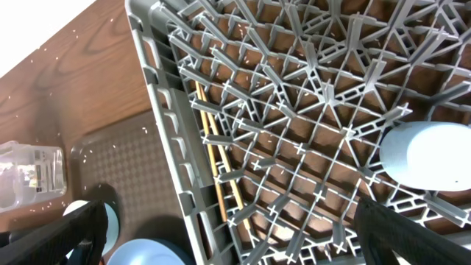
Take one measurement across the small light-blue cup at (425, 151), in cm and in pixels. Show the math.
Real size ~ 6.1 cm
Endpoints: (425, 121), (425, 189)
Size in the image = 189 - 121 = 68 px
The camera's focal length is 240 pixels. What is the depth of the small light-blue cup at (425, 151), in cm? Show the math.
Distance = focal length * real size / size in the image = 240 * 6.1 / 68 = 21.5 cm
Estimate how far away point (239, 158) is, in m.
0.376
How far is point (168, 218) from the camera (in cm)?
42.4
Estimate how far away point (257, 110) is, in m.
0.363
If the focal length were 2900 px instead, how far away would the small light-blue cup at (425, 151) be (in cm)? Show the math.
Distance = focal length * real size / size in the image = 2900 * 6.1 / 68 = 260.1 cm
